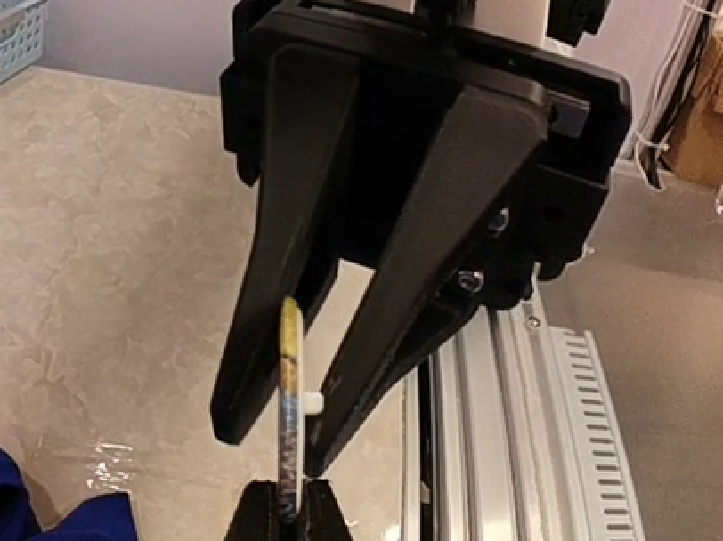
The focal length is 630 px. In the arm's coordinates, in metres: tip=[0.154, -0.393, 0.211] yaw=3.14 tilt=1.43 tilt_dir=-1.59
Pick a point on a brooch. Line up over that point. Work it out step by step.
Brooch: at (291, 378)
Where the gripper would land: (274, 508)
Gap right in the picture ≈ 0.000 m
Gap up in the picture ≈ 0.009 m
Picture right, in the arm's axes = (cos(yaw), sin(yaw)) = (cos(3.14), sin(3.14)) = (-1.000, 0.002)
Picture up, in the arm's axes = (-sin(yaw), cos(yaw)) = (-0.002, -1.000)
Move = gap right × picture right + gap up × picture up = 0.000 × (-1.000, 0.002) + 0.009 × (-0.002, -1.000) = (0.000, -0.009) m
Target = tip + move = (0.154, -0.393) + (0.000, -0.009) = (0.154, -0.402) m
Distance to move = √(0.000² + (-0.009)²) = 0.009 m
Lined up before moving (within 0.02 m)? 0.009 < 0.02, so yes
